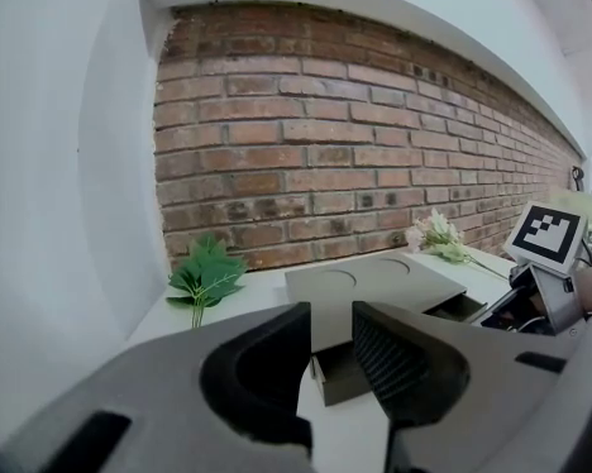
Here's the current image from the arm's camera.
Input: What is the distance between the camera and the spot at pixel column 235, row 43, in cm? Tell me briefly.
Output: 32.6 centimeters, roughly.
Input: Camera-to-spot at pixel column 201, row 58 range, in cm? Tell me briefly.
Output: Looks like 32.8 centimeters.
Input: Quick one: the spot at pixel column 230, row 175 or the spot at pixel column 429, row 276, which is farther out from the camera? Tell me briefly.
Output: The spot at pixel column 230, row 175, I'd say.
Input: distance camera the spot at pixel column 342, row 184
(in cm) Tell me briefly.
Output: Roughly 45.2 centimeters from the viewpoint.
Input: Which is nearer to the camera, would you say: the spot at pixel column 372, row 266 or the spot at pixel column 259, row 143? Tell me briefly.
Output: Closer: the spot at pixel column 372, row 266
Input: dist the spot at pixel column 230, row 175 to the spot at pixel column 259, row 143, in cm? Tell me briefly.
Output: approx 9.7 centimeters
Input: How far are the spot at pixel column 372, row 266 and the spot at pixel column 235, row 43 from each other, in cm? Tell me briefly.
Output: About 59.9 centimeters.
